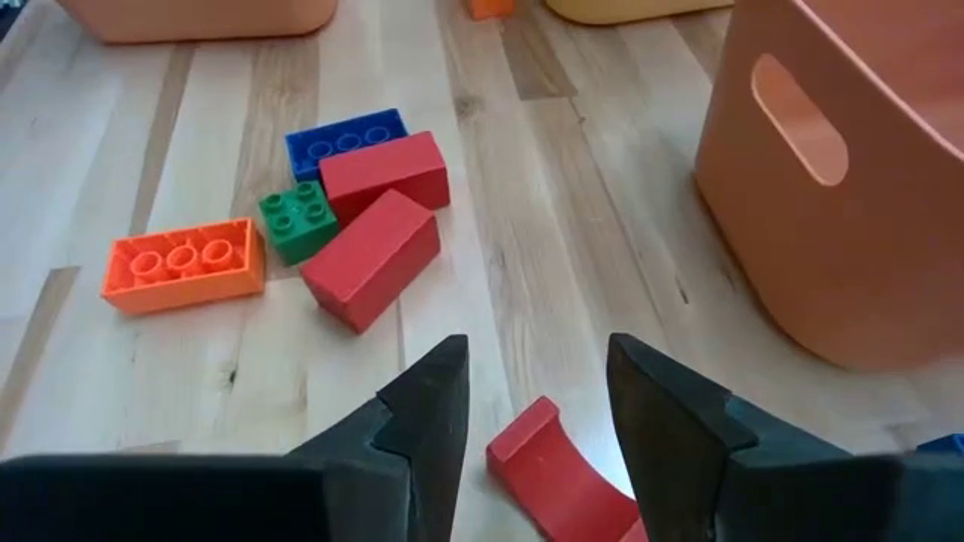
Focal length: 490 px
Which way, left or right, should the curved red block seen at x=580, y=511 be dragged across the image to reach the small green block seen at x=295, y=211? left
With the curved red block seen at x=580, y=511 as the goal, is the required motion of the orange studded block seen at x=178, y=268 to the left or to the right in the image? right
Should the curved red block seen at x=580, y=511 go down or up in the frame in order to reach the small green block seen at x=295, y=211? up
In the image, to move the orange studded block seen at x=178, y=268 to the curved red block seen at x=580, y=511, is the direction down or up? down
